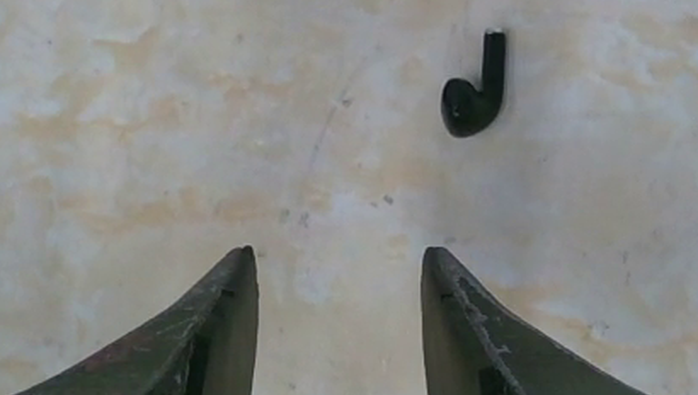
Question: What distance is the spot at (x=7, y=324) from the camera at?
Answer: Approximately 282 mm.

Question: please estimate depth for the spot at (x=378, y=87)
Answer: Approximately 220 mm.

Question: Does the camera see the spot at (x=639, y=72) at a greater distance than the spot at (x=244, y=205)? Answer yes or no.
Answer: No.

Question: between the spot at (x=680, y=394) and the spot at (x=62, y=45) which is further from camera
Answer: Probably the spot at (x=62, y=45).

